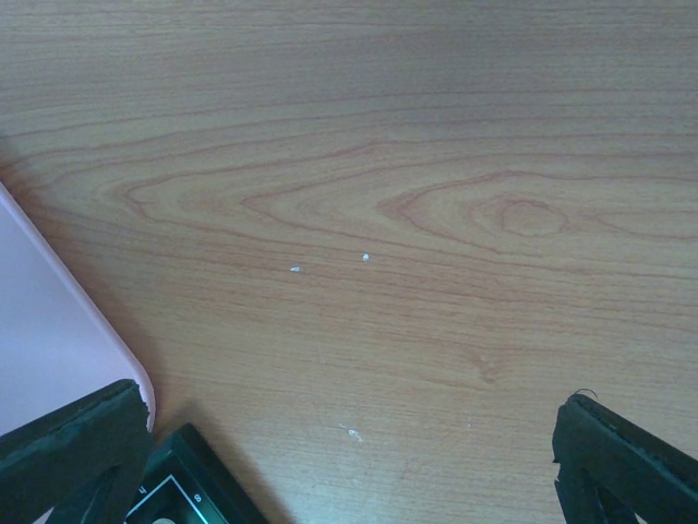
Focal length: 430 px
- the spot at (x=443, y=175) z-depth: 203 millimetres.
- the spot at (x=447, y=328)–the spot at (x=167, y=95) distance: 189 millimetres.
- the spot at (x=390, y=179) depth estimate: 207 millimetres.
